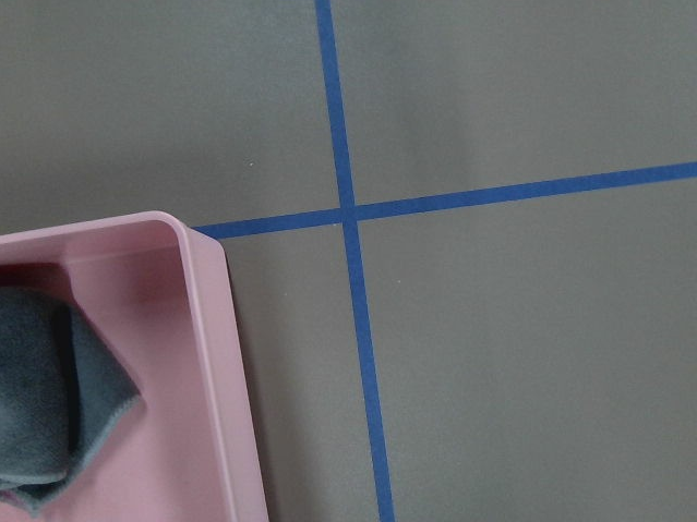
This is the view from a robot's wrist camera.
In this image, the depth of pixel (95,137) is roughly 13.4 inches.
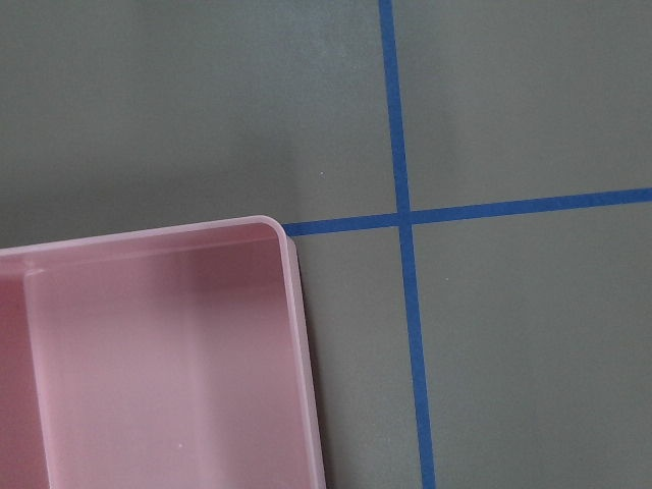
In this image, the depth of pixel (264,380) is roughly 14.5 inches.
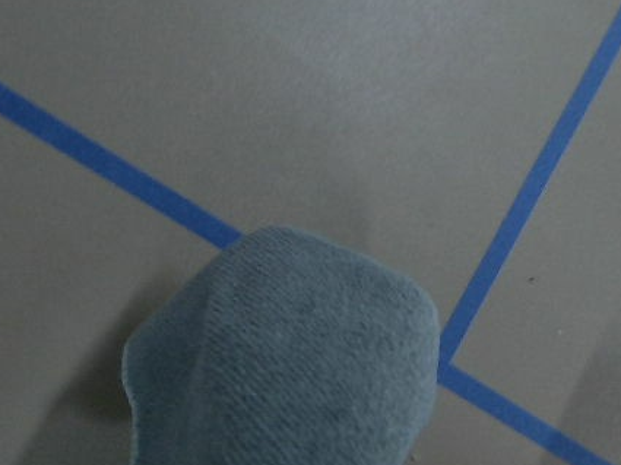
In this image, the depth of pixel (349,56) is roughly 11.2 inches.
